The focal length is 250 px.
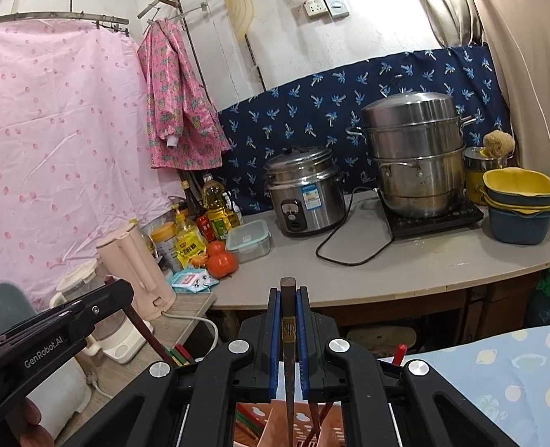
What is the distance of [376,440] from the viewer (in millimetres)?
37

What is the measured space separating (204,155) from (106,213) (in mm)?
486

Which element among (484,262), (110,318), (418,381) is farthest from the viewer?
(110,318)

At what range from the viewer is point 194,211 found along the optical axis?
3.226 feet

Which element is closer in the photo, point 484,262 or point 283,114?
point 484,262

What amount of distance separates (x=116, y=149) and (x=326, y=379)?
41.75 inches

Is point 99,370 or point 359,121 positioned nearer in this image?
point 99,370

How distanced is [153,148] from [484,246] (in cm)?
113.5

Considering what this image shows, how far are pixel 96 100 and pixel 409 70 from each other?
46.60 inches

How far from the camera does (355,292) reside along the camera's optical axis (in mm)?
517

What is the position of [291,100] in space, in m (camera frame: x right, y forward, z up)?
(0.059, 0.923, 0.482)

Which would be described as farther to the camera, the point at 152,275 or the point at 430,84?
the point at 430,84

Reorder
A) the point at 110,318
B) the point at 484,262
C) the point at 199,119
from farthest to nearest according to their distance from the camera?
the point at 199,119, the point at 110,318, the point at 484,262

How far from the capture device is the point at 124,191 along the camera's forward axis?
86.3 cm

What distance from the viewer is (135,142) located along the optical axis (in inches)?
36.22

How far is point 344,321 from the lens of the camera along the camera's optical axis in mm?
665

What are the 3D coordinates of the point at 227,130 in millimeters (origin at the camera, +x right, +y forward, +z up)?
(-211, 1063, 410)

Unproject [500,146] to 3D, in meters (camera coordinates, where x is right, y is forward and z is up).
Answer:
(0.667, 0.515, 0.243)

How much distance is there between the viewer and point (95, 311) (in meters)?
0.12

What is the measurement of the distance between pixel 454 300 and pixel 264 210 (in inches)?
36.08

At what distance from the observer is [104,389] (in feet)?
1.25

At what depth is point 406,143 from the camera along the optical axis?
1.771ft

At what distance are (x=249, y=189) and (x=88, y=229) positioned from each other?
73.9 cm
